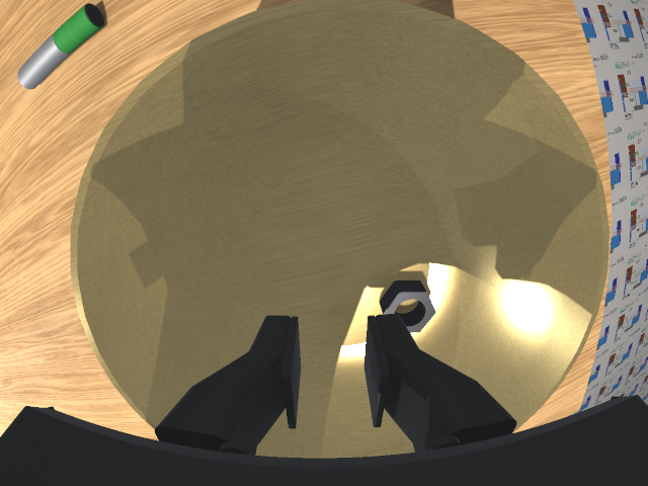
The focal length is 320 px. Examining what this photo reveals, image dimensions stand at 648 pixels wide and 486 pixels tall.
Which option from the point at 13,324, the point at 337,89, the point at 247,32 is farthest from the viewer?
the point at 13,324

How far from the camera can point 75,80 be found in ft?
0.329

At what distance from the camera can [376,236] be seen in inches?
4.77

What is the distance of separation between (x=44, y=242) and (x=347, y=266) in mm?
163

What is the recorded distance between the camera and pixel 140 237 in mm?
92

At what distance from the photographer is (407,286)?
12.2cm

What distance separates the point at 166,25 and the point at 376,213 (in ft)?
0.374

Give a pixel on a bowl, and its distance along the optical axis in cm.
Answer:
(337, 210), 11.8 cm

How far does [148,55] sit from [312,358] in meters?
0.150

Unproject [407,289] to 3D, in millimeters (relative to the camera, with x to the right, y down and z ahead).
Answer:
(32, 18, 119)

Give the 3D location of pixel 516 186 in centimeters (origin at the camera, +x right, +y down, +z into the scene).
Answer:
(6.3, -1.8, 8.9)

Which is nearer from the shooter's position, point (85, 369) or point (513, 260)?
point (513, 260)

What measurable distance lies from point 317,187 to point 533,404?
11.9 centimetres

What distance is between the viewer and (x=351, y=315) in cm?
13.3

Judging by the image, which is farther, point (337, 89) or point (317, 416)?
point (317, 416)

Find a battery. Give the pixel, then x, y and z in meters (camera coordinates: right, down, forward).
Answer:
(61, 45), at (-0.112, -0.084, 0.083)

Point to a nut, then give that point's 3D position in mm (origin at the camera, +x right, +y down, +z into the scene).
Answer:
[404, 293], at (31, 19, 117)

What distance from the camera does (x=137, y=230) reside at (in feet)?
0.293

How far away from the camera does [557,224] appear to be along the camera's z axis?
0.084 metres

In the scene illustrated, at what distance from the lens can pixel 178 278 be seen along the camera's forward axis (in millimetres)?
110
